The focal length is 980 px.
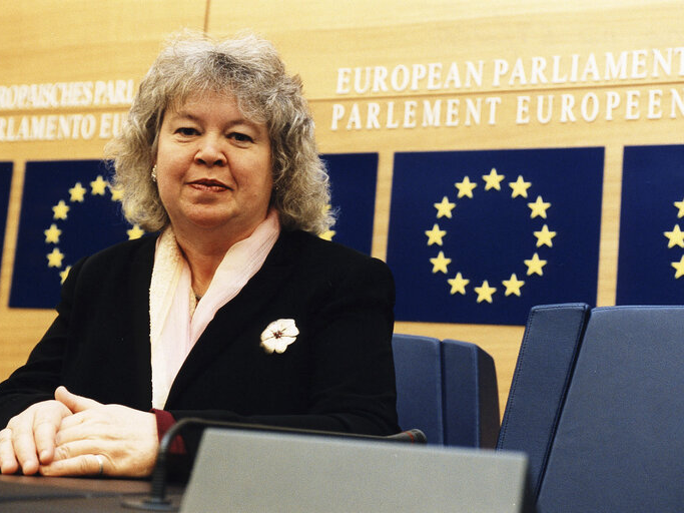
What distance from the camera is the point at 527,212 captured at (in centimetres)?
293

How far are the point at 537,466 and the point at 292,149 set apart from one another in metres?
0.77

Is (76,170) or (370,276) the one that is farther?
(76,170)

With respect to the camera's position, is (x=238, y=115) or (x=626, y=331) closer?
(x=626, y=331)

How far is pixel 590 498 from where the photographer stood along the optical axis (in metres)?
1.46

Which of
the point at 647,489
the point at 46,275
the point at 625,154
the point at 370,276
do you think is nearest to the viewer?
the point at 647,489

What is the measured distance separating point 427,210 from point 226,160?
1346 mm

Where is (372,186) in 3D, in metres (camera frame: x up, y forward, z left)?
(0.22, 3.12, -0.10)

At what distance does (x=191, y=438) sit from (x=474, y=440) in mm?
1318

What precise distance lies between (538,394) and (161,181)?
2.62 feet

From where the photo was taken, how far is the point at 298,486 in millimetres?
691

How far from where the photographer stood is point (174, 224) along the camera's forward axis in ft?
6.17

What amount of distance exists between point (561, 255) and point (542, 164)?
0.29m

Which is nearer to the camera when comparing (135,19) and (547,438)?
(547,438)

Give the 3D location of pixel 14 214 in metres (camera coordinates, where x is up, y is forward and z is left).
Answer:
(0.15, 3.50, 1.16)

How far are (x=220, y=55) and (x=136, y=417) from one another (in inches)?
31.0

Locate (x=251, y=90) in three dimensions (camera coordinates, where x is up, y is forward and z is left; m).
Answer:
(0.31, 1.81, 0.17)

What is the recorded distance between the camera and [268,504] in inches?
27.5

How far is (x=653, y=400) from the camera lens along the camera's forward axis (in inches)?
57.7

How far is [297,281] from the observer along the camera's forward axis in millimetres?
1709

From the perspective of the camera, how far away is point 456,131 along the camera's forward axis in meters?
3.09

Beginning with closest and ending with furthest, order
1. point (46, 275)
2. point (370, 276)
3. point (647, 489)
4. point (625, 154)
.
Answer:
point (647, 489) → point (370, 276) → point (625, 154) → point (46, 275)

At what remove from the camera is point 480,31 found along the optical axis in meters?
3.13
